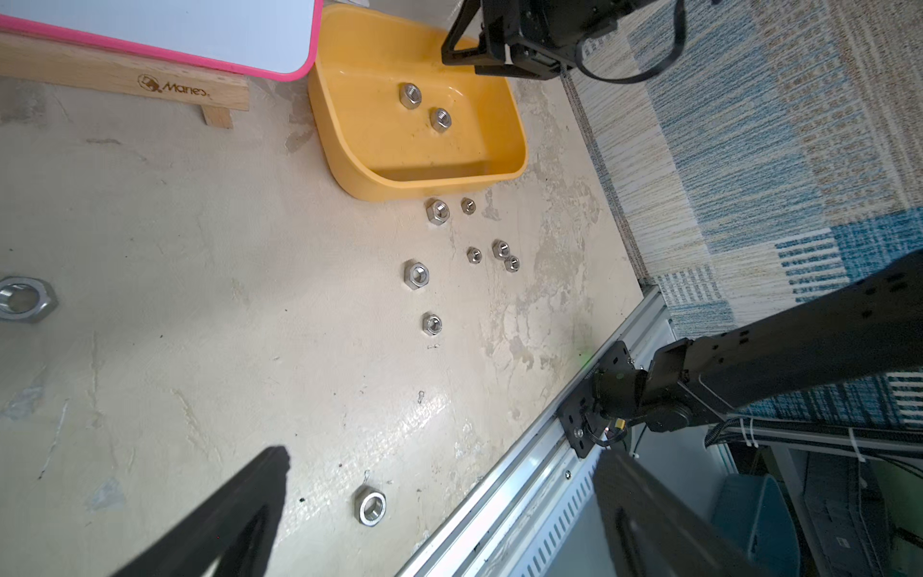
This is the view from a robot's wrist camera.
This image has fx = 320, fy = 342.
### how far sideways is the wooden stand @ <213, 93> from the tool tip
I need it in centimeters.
Best guess: 16.1 cm left.

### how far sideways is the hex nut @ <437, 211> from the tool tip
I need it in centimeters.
Best guess: 1.1 cm left.

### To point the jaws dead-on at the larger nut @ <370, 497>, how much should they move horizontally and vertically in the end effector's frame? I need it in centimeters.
It's 6.4 cm left and 18.6 cm down in the gripper's frame.

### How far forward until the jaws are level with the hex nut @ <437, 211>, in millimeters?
309 mm along the approach axis.

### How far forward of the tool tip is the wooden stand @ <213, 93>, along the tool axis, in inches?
Something like 7.5 in.

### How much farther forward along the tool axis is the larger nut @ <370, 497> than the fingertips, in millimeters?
Approx. 101 mm.

